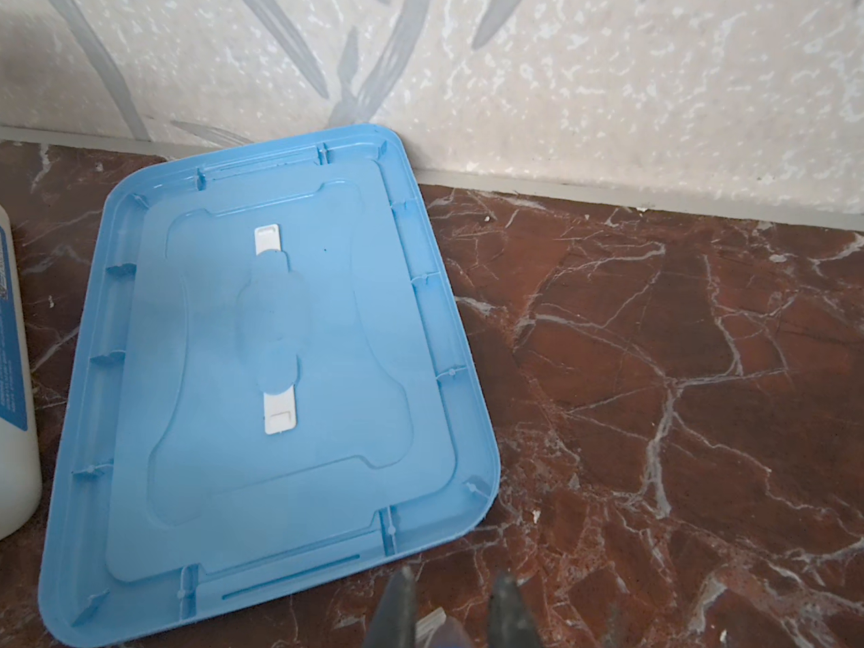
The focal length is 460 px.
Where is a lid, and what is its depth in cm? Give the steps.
Position in the image: (279, 450)
Edges: (64, 423), (458, 315)
Size in pixels = sqrt((458 - 64)**2 + (423 - 315)**2) = 409 px
True size ~ 24.9 cm
Distance = focal length * true size / size in pixels = 460 * 24.9 / 409 = 28.0 cm
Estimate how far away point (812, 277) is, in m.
0.34
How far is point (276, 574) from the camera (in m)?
0.24
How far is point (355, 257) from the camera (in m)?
0.35
